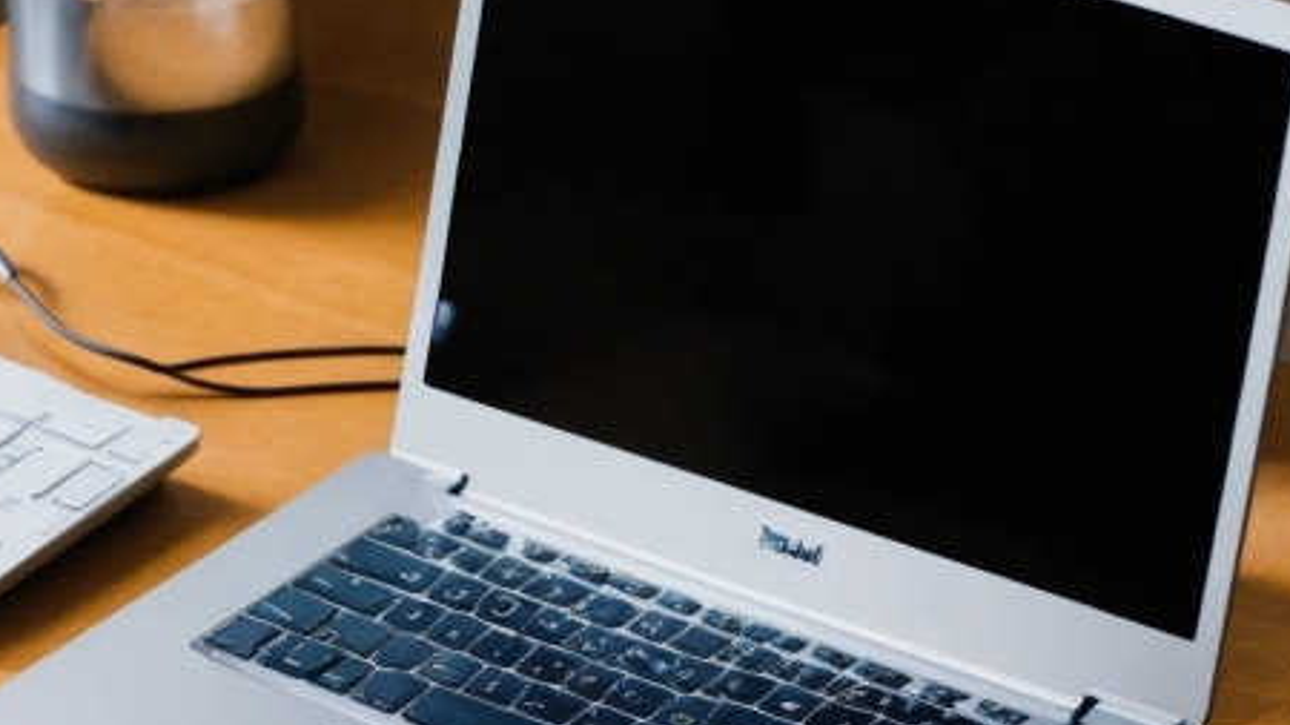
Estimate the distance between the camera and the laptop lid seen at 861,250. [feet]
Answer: 4.2
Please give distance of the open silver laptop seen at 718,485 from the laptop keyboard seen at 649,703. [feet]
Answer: 0.3
